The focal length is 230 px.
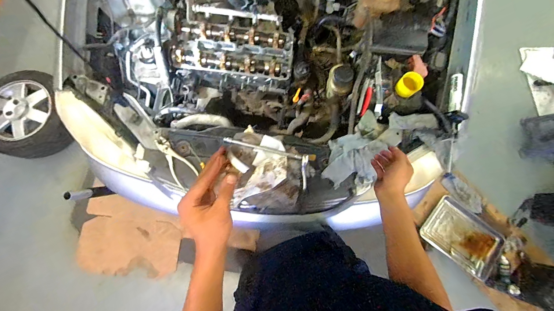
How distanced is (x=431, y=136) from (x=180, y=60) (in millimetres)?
911

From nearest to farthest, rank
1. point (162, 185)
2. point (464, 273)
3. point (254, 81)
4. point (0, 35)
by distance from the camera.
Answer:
point (162, 185), point (254, 81), point (464, 273), point (0, 35)

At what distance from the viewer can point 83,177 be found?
1889 millimetres

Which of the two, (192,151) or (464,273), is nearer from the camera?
(192,151)

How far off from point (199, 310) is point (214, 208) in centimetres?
17.8

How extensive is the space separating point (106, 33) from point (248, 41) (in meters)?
0.56

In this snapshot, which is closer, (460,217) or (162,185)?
(162,185)

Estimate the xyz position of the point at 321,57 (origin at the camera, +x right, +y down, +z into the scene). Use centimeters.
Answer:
(19.3, -43.0, 101.4)

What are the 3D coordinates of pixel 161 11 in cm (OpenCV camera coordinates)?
(-41.3, -51.6, 83.1)

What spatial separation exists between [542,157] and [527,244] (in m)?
0.64

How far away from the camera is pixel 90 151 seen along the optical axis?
0.86m

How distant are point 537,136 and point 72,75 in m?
2.50

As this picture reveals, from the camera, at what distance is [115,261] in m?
1.49

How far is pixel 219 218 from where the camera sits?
367 millimetres

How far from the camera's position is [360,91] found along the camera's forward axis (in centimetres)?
79.6

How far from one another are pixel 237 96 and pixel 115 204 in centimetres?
109.5

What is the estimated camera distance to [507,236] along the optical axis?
1.42 m

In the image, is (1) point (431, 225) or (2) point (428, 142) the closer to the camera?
(2) point (428, 142)

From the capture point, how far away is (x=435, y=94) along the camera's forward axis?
2.695 feet

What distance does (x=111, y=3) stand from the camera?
0.91 meters

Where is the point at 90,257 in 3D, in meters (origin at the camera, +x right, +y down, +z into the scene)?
(-1.171, 0.642, 1.461)

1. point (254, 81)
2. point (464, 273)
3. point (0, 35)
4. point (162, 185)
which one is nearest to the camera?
point (162, 185)

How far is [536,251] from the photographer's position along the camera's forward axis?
4.532ft
